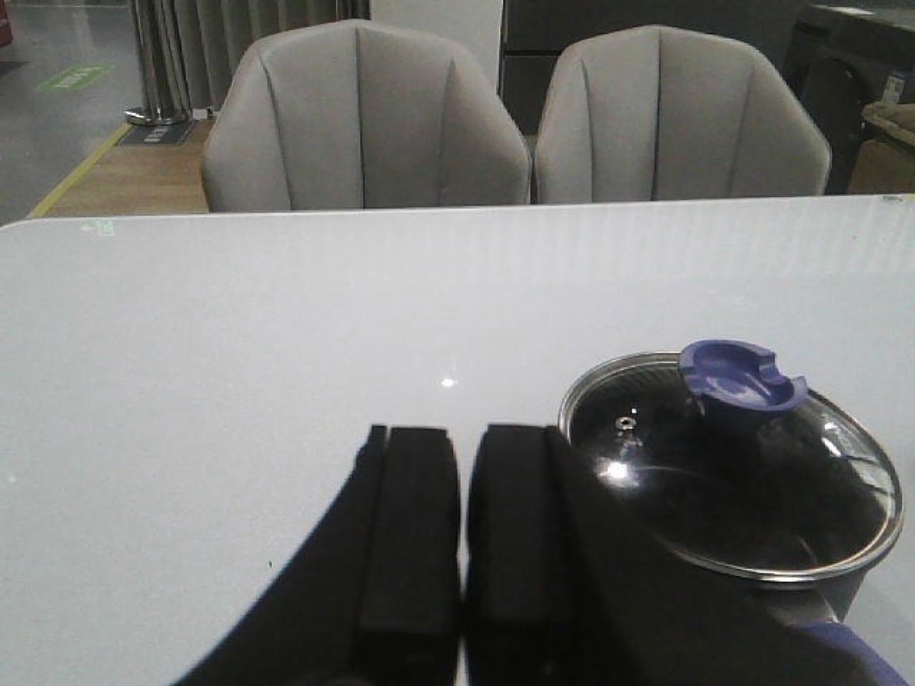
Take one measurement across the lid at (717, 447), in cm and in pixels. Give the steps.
Physical size: about 17.3 cm
Endpoints: (612, 361), (864, 567)
Size in pixels = sqrt((864 - 612)^2 + (567 - 361)^2) = 325 px
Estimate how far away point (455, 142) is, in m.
1.088
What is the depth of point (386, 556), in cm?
8.2
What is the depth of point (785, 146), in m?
1.115
